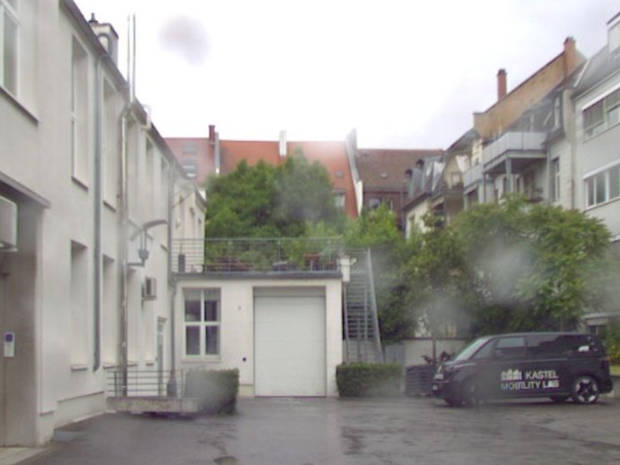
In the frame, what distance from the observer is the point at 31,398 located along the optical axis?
12712mm

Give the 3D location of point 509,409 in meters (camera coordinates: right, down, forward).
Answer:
(5.14, 4.48, 23.48)

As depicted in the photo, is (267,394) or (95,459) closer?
(95,459)

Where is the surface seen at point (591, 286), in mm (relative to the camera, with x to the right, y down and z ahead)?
(10225, 1953, 33589)

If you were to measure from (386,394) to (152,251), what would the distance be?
327 inches

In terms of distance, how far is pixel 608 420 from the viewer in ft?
63.8

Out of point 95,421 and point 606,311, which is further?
point 606,311

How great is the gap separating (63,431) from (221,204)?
150 ft

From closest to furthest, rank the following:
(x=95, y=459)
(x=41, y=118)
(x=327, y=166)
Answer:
(x=95, y=459) < (x=41, y=118) < (x=327, y=166)

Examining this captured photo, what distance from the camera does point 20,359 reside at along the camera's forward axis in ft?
41.8

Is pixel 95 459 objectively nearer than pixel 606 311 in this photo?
Yes

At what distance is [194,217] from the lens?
3862cm

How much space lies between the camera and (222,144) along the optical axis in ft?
261

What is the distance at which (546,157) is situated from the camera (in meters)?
45.2

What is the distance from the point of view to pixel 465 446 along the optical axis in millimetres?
14067

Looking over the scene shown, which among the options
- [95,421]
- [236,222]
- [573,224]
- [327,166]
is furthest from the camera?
[327,166]

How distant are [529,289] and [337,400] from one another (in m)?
9.09

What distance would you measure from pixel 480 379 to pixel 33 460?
14.7 metres

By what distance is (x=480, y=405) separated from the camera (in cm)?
2363

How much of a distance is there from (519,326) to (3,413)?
1028 inches

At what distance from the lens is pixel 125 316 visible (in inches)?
836

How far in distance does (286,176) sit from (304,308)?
32200 millimetres

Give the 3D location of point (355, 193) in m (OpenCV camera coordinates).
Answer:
(3.62, -3.04, 74.89)
